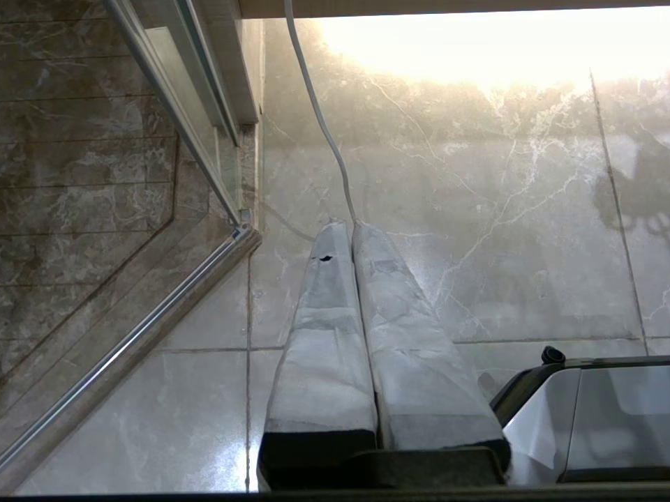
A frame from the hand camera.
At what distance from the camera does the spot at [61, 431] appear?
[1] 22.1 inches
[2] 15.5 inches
[1] 22.1 inches
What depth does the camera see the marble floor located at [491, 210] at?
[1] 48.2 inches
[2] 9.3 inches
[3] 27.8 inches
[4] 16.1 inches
[3] 27.8 inches
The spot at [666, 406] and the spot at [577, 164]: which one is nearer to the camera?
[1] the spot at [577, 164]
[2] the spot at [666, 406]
[2] the spot at [666, 406]
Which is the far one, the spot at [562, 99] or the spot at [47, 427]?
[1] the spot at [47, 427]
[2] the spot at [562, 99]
[2] the spot at [562, 99]
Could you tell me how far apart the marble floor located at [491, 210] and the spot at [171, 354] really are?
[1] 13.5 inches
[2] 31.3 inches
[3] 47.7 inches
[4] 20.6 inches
[4] 20.6 inches
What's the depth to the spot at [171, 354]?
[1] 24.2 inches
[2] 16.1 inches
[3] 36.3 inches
[1] 24.2 inches
